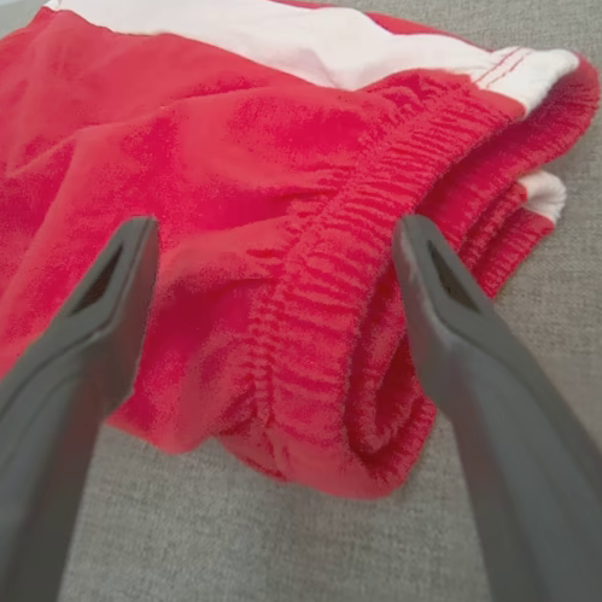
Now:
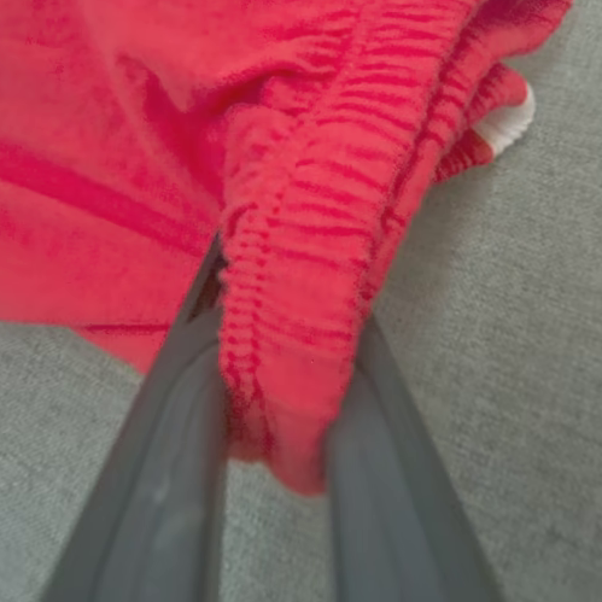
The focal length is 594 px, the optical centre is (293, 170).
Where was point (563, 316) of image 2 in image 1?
[295, 570]
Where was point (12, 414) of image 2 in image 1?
out of view
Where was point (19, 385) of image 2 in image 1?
out of view
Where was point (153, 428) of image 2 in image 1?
on the gripper
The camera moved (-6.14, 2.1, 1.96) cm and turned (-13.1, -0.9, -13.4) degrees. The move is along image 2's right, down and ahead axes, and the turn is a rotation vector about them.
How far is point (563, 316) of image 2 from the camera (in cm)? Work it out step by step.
In image 1: (295, 570)
Lens distortion: small
Corrected for the turn = (295, 570) rotated by (13.1, 0.9, 13.4) degrees = (236, 389)
Parallax in x = 236 - 563 = -327 px
Pixels from centre = 236 - 293 = -57 px
Depth = (focal length * move right - pixels from centre * move ahead) / parallax = (594 * (-6.14) - (-57) * 1.96) / (-327) = (-3647.16 - (-111.72)) / (-327) = -3535.44 / (-327) = 10.8 cm
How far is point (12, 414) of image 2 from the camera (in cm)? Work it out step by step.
In image 1: out of view, so can't triangulate
Depth ~ 13.0 cm
